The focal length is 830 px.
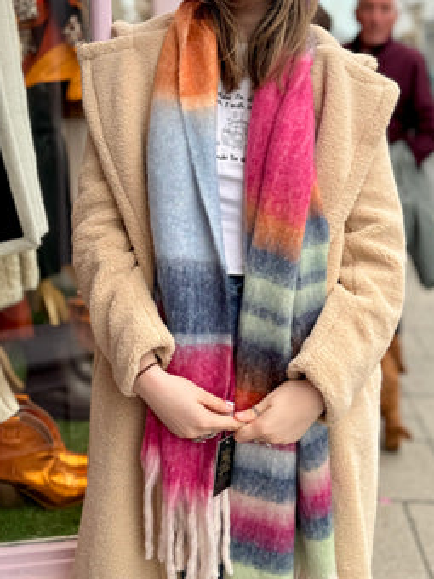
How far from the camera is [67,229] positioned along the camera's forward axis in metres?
2.30

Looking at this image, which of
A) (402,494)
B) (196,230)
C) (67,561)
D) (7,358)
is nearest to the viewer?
(196,230)

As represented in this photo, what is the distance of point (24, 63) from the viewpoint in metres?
2.19

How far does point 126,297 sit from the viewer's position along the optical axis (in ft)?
4.64

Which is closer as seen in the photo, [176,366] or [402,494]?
[176,366]

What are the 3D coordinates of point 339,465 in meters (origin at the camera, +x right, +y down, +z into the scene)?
(0.22, 0.32, 1.52)

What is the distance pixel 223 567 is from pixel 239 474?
0.73 ft

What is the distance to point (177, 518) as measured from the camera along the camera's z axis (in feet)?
4.85

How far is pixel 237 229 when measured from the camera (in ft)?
4.87

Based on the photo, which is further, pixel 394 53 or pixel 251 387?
pixel 394 53

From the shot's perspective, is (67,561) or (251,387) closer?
(251,387)

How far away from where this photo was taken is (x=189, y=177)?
4.57 ft

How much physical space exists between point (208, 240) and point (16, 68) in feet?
2.82

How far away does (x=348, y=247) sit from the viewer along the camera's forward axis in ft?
4.81

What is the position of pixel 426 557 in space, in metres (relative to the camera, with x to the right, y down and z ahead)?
(0.73, 0.93, 2.95)

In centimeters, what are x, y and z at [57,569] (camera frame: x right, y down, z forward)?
(-34, 59, 183)

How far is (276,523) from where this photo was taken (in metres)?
1.47

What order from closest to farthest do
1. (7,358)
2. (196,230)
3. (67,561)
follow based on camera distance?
(196,230) < (67,561) < (7,358)

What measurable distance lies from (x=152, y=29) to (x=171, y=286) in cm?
48

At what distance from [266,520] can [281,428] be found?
207 millimetres

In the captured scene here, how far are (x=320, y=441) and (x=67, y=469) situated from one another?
3.07 feet

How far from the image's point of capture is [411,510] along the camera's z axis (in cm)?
326

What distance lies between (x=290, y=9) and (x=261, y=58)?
99 millimetres
